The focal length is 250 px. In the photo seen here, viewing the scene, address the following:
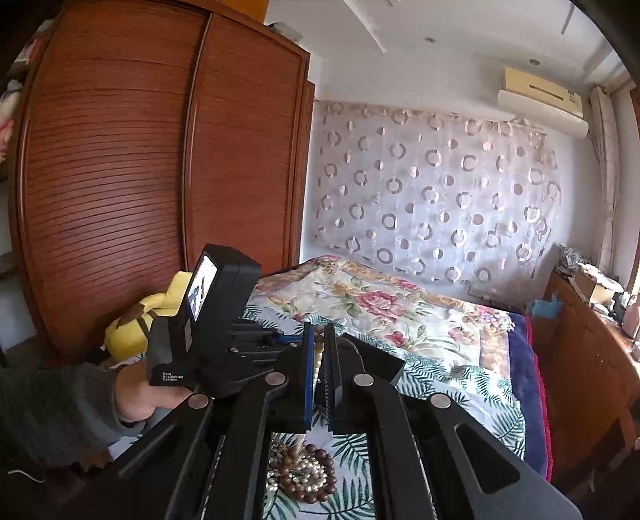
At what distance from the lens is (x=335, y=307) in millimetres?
1168

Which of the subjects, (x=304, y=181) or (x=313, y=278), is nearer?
(x=313, y=278)

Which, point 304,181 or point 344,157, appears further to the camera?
point 304,181

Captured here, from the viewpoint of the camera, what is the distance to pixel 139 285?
31.17 inches

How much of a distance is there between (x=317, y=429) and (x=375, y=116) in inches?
91.04

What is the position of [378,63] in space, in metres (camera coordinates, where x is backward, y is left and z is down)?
(-1.678, -0.566, -1.958)

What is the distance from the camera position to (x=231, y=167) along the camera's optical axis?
3.332 ft

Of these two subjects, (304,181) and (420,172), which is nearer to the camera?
(420,172)

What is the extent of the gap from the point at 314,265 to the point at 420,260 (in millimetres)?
1059

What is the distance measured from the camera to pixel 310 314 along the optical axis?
3.323 feet

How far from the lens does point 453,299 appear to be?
1316 mm

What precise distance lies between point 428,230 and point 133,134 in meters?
2.097

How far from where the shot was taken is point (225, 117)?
87.7cm

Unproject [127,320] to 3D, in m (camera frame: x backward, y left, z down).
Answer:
(-0.531, 0.540, 0.142)

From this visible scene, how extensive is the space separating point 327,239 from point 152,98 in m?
2.045

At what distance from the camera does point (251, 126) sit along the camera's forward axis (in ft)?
3.358

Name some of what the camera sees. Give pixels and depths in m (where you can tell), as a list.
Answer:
- pale bead necklace (318, 354)
- box (376, 360): 0.397 m

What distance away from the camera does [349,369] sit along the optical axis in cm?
8.7
